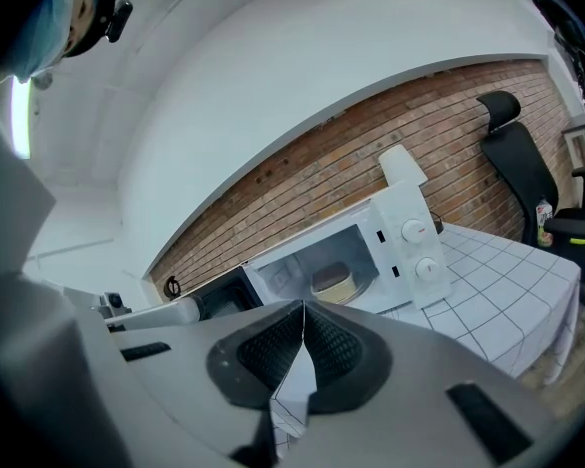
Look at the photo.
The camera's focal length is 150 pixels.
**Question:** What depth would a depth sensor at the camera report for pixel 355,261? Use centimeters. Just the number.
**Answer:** 52.7

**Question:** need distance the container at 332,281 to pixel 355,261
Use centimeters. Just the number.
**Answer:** 19.6

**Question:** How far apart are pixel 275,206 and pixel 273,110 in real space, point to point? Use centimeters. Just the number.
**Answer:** 50.0

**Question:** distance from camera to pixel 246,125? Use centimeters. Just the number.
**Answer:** 66.5

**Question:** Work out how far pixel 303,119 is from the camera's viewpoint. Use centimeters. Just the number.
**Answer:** 56.3

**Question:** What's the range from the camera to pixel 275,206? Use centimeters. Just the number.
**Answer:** 84.1

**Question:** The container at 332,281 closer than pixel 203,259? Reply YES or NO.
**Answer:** YES

